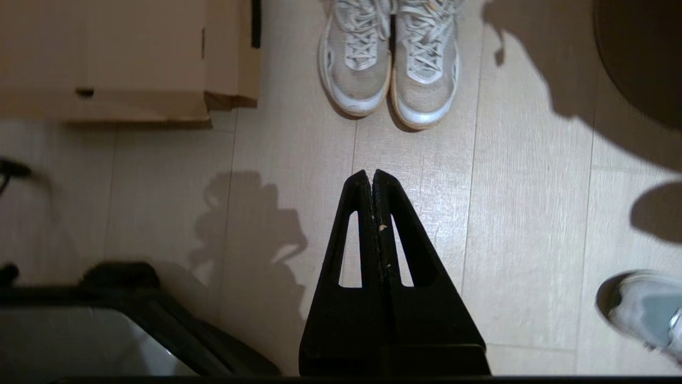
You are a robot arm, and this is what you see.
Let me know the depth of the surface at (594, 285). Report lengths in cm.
58.7 cm.
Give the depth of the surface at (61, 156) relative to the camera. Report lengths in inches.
23.2 in.
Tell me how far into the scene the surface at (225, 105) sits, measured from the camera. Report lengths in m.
0.527 m.
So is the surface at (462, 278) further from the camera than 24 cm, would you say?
Yep.
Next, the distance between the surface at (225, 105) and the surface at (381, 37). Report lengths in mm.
262 mm.
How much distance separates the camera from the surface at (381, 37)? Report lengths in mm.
526 mm.
